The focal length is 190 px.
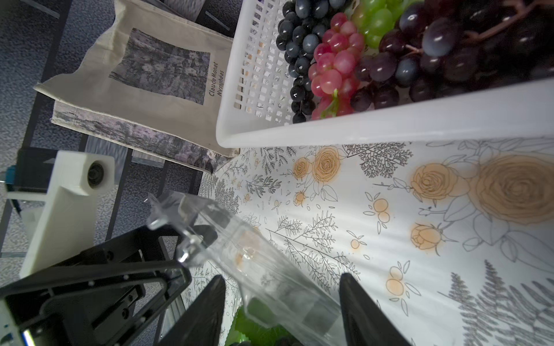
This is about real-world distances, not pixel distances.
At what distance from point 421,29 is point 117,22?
57.0 cm

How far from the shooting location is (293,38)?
0.740 ft

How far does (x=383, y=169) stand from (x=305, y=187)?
0.320 ft

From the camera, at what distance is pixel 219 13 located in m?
0.52

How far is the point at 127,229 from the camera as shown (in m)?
0.55

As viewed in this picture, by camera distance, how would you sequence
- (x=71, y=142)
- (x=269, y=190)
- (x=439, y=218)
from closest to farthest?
(x=439, y=218) → (x=269, y=190) → (x=71, y=142)

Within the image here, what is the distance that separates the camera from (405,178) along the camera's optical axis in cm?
16.3

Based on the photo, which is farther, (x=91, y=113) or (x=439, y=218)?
(x=91, y=113)

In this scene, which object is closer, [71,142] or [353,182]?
[353,182]

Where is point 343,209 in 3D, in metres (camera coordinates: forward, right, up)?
(0.202, 0.067, -0.034)

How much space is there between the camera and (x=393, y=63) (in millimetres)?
143

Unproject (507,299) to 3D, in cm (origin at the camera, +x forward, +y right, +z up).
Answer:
(11.1, 13.1, -6.7)

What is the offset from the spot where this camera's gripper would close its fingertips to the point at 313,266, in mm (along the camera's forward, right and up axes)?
(122, 38, -45)

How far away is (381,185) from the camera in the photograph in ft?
0.58

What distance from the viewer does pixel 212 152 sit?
47.1cm

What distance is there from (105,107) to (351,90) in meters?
0.38

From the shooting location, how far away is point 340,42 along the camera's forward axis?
19.1 centimetres

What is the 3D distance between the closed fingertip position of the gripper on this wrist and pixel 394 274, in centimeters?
11.3

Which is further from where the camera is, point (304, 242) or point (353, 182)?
point (304, 242)

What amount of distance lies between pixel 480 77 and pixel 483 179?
0.199 feet

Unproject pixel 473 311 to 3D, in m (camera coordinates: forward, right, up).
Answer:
(0.119, 0.120, -0.079)

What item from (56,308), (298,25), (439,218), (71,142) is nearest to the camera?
(56,308)

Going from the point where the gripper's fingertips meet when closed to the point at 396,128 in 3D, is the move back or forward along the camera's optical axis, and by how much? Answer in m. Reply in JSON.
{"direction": "back", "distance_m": 0.020}

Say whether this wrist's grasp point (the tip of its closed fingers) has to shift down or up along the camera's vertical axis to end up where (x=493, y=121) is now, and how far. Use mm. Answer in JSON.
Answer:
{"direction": "up", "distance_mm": 65}

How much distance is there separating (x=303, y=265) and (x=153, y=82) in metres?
0.43

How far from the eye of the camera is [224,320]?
0.34 meters

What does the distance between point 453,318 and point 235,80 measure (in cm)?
28.0
